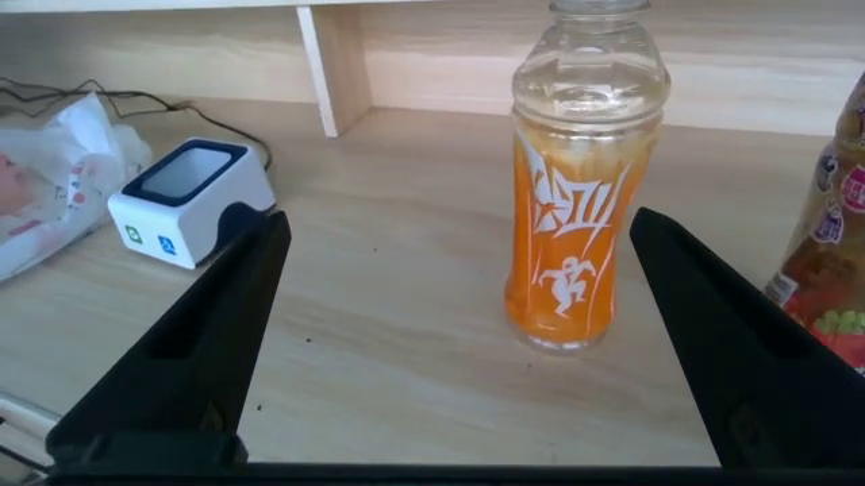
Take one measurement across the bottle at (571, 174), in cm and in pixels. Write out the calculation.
Real size ≈ 5.9 cm
Endpoints: (515, 173), (640, 177)
Apparent size = √((640 - 515)² + (177 - 173)²) = 125 px
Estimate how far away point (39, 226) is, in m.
0.400
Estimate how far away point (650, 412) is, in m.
0.231
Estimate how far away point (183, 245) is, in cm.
35.3
